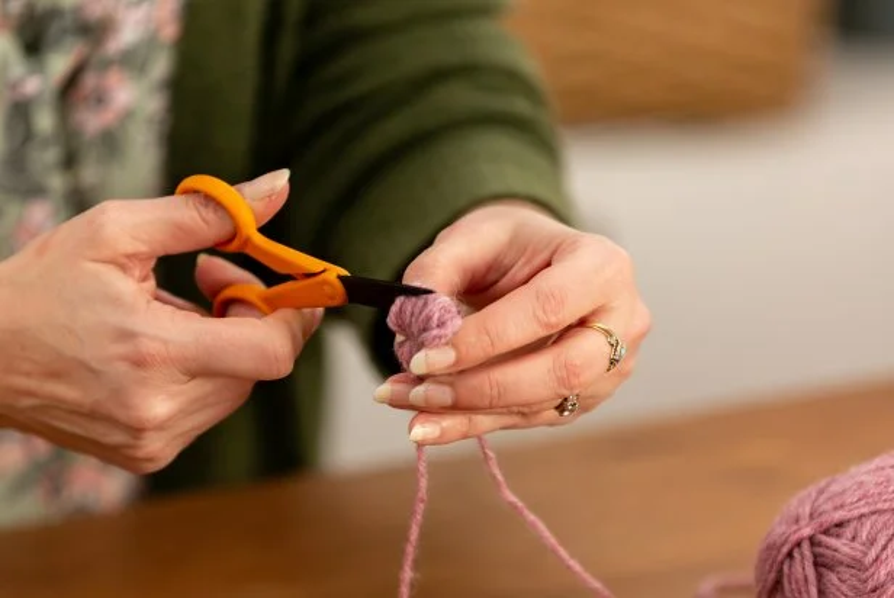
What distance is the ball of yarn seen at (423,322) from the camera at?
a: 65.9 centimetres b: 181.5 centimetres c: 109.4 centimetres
a
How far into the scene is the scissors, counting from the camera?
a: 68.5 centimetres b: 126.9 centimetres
a
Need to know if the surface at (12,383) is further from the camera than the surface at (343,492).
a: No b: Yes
a
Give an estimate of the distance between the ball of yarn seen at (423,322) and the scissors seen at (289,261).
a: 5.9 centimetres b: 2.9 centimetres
a
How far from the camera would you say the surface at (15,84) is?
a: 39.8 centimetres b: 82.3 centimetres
b
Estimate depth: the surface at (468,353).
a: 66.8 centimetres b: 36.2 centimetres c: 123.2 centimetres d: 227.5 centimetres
a
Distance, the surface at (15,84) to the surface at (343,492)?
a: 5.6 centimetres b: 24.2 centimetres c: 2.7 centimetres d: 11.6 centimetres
b
